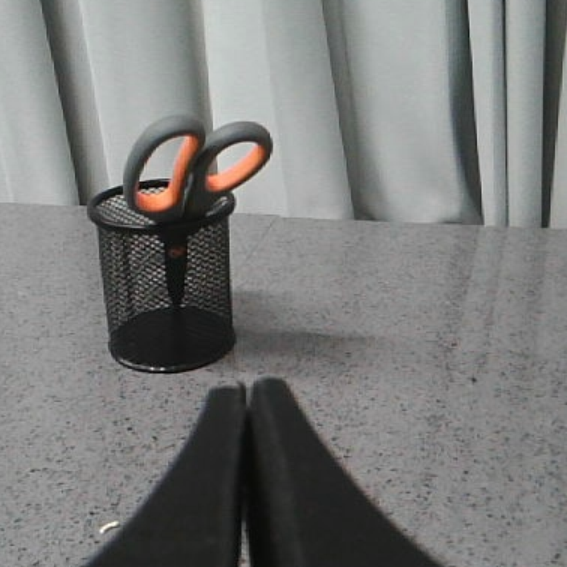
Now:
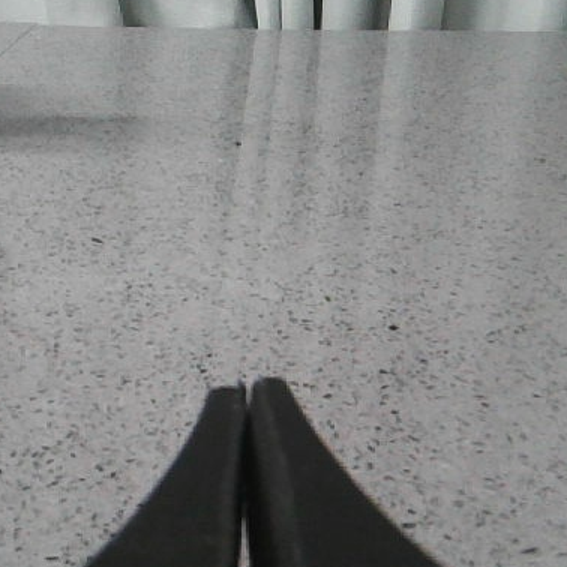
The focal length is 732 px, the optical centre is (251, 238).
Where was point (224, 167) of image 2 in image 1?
[462, 409]
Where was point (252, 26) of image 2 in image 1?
[478, 220]
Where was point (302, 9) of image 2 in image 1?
[530, 203]
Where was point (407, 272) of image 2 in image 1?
out of view
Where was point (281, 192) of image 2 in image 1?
[521, 449]
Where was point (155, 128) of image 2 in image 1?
[391, 352]
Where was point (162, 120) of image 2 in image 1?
[398, 342]
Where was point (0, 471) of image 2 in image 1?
out of view
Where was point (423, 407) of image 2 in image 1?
out of view
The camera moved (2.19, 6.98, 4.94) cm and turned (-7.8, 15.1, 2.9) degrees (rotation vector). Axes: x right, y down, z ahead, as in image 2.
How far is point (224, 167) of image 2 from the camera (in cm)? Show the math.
Same point in image 1: (462, 409)
Lens distortion: small
Corrected for the turn = (462, 409) rotated by (7.8, -15.1, -2.9) degrees = (266, 296)
Parallax in y = 296 − 167 = 129 px
Pixels from centre = 296 − 238 = 58 px
Depth = (focal length × move down − pixels from centre × move ahead) / parallax = (732 × 6.98 − 58 × 4.94) / 129 = (5109.36 − 286.52) / 129 = 4822.84 / 129 = 37.4 cm
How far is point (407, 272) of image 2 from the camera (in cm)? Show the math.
Same point in image 1: out of view, so can't triangulate
Depth by eye ≈ 28.9 cm
